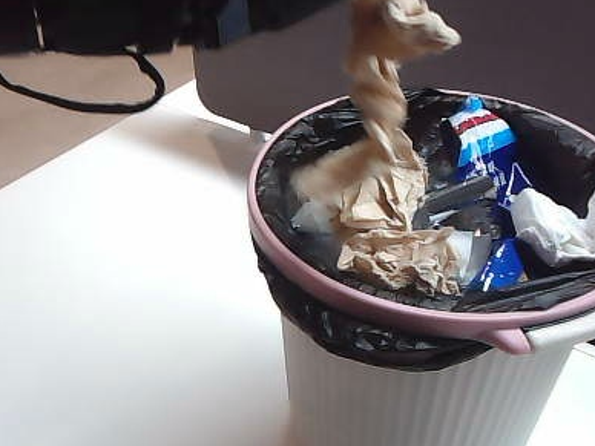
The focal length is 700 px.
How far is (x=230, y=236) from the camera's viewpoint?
829 millimetres

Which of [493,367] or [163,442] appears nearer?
[493,367]

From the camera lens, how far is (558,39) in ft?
2.25

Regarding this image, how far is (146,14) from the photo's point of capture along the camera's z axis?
0.29m

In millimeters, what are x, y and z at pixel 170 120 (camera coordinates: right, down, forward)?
(-192, -155, 1059)

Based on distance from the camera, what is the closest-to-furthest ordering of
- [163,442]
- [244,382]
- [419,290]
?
[419,290], [163,442], [244,382]

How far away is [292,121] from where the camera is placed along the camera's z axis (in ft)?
1.67

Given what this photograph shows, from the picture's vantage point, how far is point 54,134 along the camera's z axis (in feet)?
8.26

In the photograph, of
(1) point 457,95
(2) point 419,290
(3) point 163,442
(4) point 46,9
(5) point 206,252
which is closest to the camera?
(4) point 46,9

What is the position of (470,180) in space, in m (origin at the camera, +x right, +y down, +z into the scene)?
(0.107, -0.026, 0.441)

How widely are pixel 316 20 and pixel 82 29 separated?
22.59 inches

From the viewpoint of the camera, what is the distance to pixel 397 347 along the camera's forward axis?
1.181 ft

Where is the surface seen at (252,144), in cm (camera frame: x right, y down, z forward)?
(-6.5, -11.1, 99.9)

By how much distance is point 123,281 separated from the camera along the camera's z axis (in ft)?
2.51

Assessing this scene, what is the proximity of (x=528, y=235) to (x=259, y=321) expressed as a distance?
36.3 centimetres

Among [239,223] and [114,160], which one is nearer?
[239,223]

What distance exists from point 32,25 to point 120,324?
0.47 metres

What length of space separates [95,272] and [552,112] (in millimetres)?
515

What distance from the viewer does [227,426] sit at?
60.9 cm

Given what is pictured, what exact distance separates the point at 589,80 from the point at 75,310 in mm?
564

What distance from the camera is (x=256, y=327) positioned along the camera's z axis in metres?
0.71

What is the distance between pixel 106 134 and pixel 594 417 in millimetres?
743
